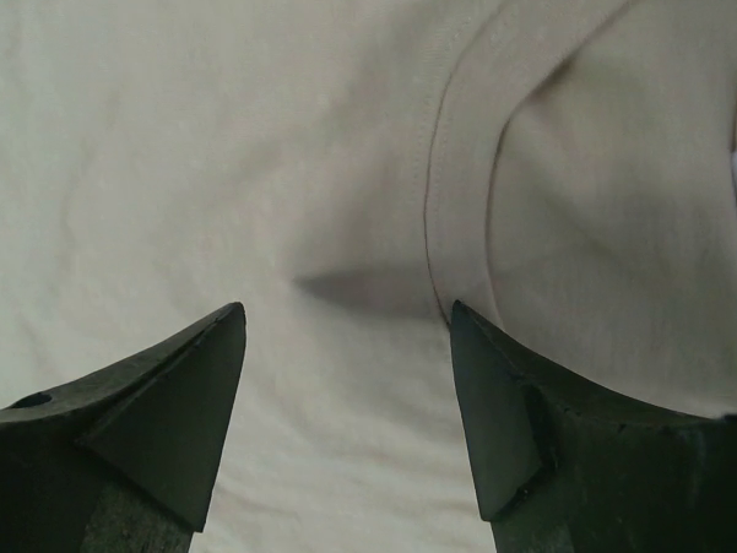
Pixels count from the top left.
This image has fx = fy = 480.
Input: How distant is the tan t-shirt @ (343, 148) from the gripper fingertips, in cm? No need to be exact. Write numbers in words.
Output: five centimetres
